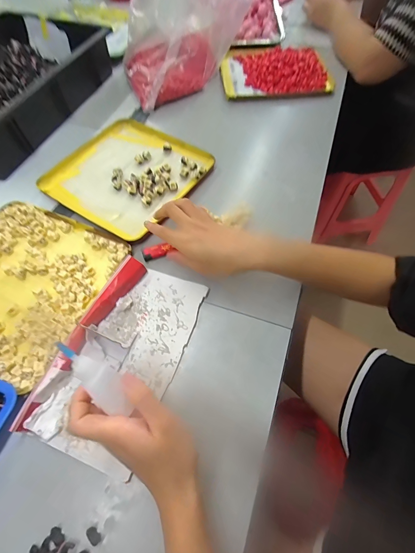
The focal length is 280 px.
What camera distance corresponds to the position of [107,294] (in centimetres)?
37.4

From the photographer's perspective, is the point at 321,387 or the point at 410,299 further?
the point at 321,387

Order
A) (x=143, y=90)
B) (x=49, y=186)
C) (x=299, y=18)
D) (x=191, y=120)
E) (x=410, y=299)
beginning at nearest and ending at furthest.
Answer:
(x=410, y=299) < (x=49, y=186) < (x=143, y=90) < (x=191, y=120) < (x=299, y=18)

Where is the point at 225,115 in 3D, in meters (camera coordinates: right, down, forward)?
(0.043, -0.389, 0.672)

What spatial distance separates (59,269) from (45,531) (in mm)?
297

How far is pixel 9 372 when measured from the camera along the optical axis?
1.097 feet

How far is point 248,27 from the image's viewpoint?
0.731 metres

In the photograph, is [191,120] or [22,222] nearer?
[22,222]

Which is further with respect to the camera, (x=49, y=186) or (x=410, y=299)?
(x=49, y=186)

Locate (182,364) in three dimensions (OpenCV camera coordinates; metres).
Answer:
(-0.031, 0.109, 0.344)

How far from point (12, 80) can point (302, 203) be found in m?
0.744

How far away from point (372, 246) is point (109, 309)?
1.334 meters

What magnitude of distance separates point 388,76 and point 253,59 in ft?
1.126

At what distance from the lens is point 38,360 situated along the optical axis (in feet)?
1.115

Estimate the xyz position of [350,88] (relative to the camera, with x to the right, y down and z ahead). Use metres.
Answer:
(0.357, -0.469, 0.690)

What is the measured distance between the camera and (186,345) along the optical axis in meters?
0.353

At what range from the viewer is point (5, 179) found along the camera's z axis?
525 mm

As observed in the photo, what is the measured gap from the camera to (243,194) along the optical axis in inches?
33.88

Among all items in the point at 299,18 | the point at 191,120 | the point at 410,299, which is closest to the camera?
the point at 410,299

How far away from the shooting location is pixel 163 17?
557 millimetres

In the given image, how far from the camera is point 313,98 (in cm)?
62.1

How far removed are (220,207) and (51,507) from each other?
2.614 feet

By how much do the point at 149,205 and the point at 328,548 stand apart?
2.033 feet
